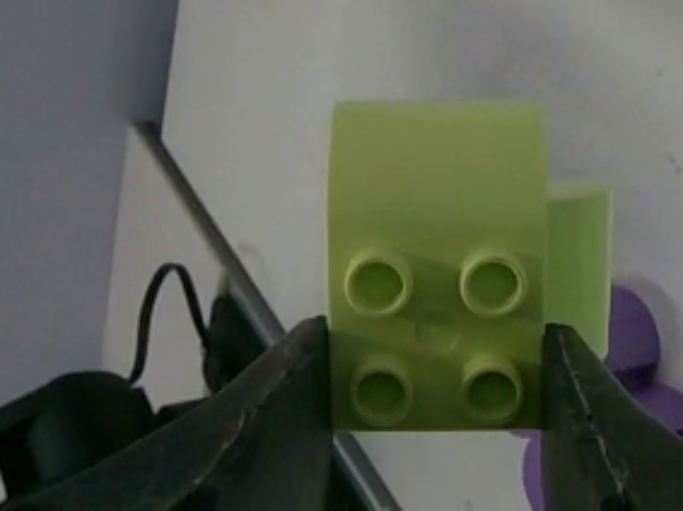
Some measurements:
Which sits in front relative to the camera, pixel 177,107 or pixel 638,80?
pixel 638,80
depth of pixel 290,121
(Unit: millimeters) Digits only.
532
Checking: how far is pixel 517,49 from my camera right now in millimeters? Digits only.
355
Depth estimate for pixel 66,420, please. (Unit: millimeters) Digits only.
500
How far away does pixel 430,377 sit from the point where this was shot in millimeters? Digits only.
140
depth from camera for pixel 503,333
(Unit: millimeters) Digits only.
137
